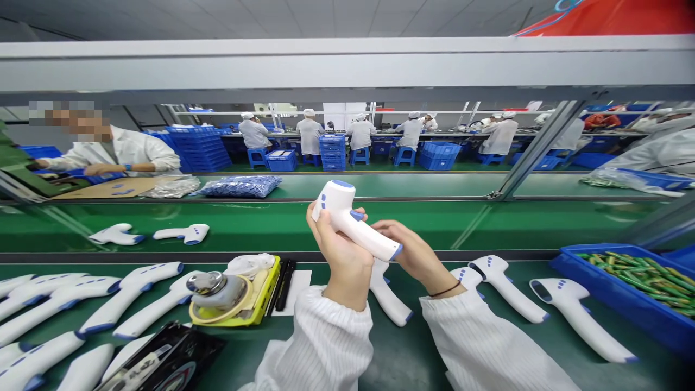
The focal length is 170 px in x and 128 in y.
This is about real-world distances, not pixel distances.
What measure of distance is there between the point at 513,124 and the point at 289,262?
5.602 meters

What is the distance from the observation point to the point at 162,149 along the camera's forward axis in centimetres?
114.7

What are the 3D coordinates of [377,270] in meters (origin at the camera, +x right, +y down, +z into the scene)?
(0.081, 0.212, 0.371)

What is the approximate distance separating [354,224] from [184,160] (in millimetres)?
4662

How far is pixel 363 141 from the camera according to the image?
125.37 inches

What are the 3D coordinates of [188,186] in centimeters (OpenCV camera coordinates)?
(-84.4, -8.3, 93.6)

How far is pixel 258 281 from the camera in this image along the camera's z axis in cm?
33.2

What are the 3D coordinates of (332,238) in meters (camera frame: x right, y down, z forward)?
(-0.010, 0.065, 0.202)

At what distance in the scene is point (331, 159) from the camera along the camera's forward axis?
318.7cm

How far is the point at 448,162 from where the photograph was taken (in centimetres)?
341.6

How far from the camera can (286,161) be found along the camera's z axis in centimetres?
331.1

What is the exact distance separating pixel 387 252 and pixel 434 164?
3942 millimetres

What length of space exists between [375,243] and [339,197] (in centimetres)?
9.0

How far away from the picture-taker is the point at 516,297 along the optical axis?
0.323 meters

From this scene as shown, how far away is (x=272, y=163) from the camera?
3532mm

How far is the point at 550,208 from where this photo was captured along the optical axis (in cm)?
75.3
